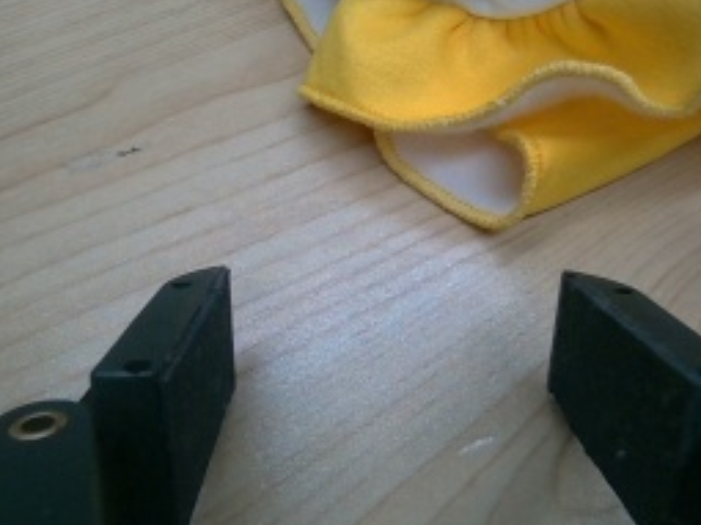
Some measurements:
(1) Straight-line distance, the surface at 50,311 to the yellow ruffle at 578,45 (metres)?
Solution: approximately 0.115 m
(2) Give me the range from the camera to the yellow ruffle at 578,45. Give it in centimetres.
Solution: approximately 11.9 cm
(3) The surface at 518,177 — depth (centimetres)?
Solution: approximately 12.2 cm
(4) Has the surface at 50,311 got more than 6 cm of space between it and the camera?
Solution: yes
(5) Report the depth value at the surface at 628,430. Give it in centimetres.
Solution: approximately 7.5 cm
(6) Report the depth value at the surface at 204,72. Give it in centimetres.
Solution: approximately 14.8 cm
